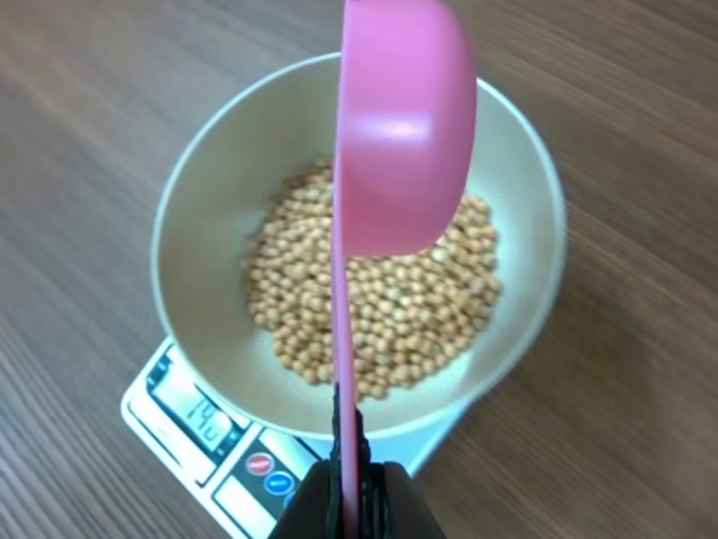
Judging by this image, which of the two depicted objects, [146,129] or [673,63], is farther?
[146,129]

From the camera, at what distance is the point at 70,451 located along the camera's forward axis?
1.085 feet

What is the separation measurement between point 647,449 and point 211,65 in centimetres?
36.4

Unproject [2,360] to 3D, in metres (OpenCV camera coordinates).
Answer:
(-0.230, 0.059, 0.360)

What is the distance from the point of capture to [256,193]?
0.950 feet

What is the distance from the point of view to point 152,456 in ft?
1.048

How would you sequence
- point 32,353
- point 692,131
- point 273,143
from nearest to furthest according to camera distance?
point 273,143 → point 692,131 → point 32,353

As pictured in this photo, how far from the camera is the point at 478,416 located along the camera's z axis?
0.291 m

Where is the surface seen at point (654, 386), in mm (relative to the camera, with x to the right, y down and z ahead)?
(148, 59, 279)

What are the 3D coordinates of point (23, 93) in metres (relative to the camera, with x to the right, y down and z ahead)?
(-0.258, -0.136, 0.434)

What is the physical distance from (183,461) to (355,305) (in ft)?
0.428

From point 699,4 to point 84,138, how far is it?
0.415m

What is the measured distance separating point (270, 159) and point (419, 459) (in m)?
0.166

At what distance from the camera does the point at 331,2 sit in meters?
0.400

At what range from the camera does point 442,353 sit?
0.259 m

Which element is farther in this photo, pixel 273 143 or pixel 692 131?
pixel 692 131

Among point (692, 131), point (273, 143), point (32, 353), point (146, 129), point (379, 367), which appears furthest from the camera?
point (146, 129)

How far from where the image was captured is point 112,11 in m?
0.443

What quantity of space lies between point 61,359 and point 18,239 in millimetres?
99

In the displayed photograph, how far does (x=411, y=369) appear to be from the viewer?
25.8cm

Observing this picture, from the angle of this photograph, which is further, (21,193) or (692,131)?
(21,193)

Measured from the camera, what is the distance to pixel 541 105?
13.46 inches

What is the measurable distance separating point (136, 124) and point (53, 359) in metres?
0.170
